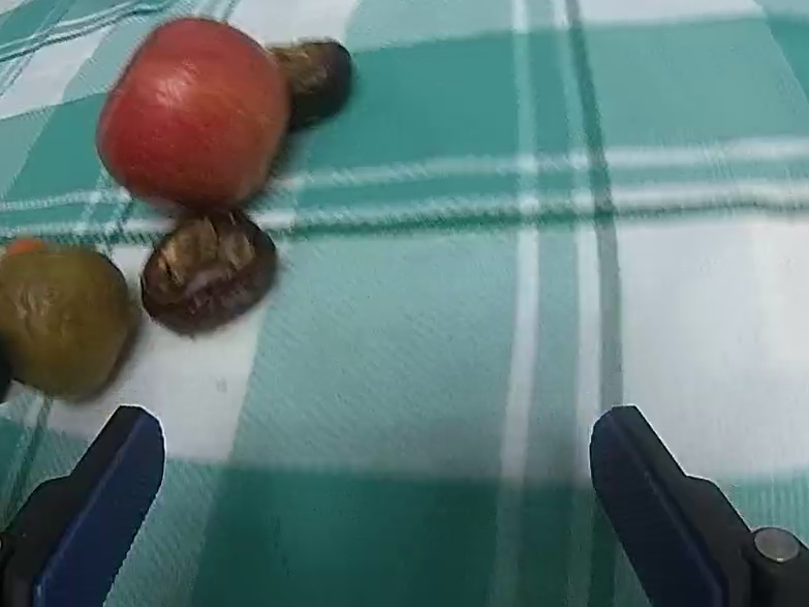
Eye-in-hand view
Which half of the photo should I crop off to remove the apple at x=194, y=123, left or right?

Left.

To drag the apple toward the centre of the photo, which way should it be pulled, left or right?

Right.

